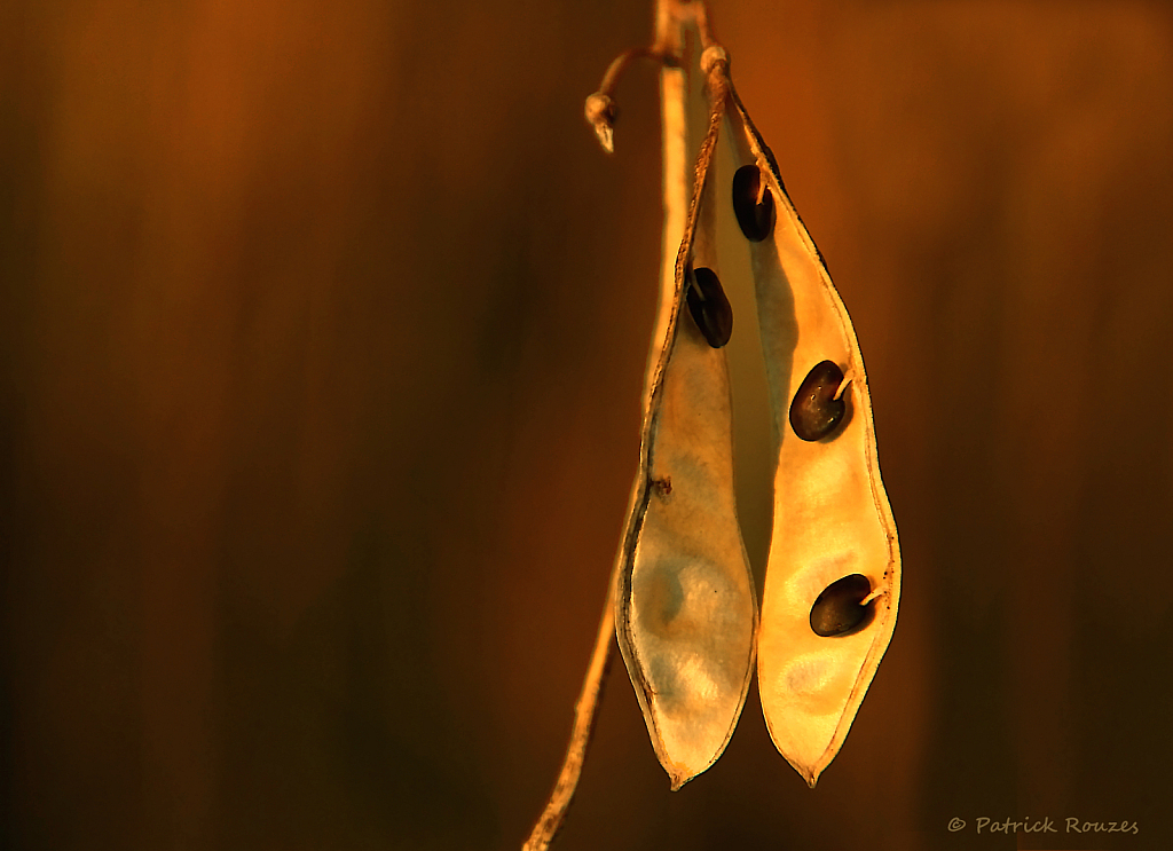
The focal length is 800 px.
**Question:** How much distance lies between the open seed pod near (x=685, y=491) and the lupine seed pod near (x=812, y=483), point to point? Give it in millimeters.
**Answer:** 9 mm

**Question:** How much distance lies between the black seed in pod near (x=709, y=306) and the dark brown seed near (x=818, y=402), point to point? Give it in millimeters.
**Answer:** 9 mm

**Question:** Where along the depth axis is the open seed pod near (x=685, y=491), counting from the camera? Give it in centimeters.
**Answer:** 5.1 cm

